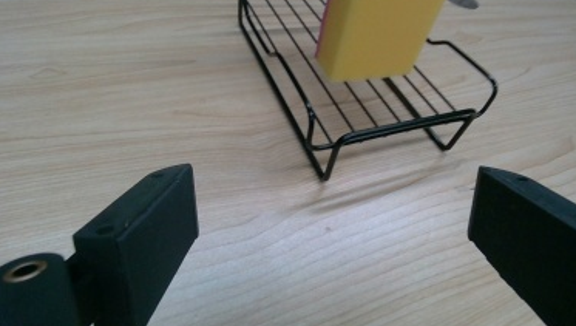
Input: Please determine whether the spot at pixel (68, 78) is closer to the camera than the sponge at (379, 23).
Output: nope
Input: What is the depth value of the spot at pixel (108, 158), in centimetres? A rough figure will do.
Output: 21 cm
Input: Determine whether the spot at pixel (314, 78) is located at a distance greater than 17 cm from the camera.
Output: yep
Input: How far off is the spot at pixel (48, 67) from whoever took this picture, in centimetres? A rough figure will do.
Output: 25 cm
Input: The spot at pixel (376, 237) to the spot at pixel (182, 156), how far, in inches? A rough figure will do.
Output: 5 in
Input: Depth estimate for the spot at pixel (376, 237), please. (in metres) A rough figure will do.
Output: 0.20 m
